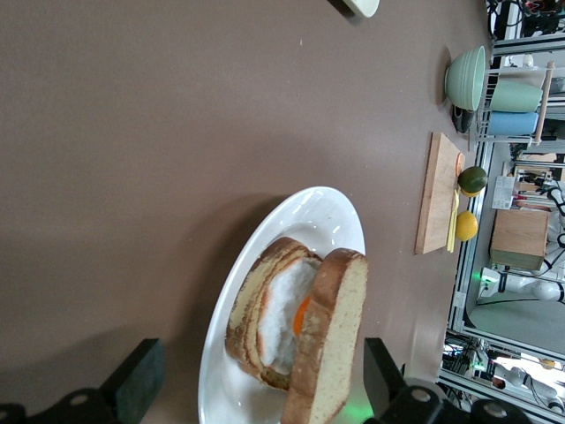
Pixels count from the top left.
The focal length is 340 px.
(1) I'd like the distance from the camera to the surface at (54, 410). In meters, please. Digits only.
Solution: 0.100
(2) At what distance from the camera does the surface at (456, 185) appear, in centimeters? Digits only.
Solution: 87.3
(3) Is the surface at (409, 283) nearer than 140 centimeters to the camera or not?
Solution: yes
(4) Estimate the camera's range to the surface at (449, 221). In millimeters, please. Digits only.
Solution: 867
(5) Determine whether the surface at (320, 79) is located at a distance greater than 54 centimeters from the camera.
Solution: no
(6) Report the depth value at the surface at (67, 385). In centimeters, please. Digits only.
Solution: 16.3
